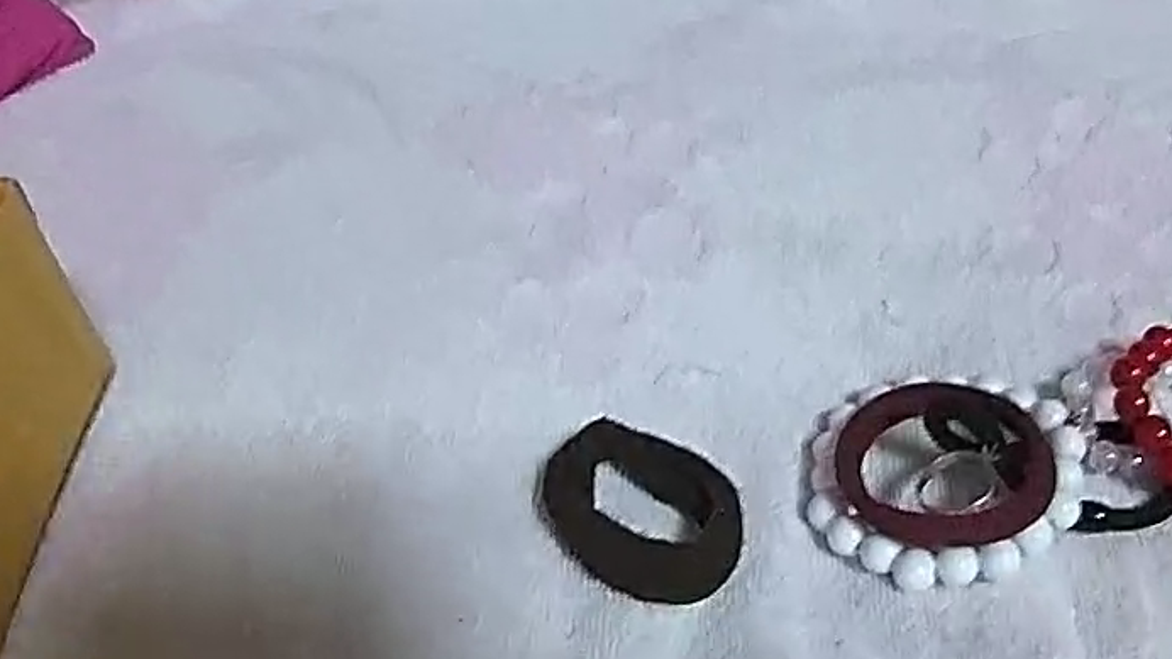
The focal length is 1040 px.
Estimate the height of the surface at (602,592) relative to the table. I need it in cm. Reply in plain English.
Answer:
It's 0.0 centimetres up.
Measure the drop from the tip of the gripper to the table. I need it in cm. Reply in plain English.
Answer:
The tips are 6.3 centimetres up.
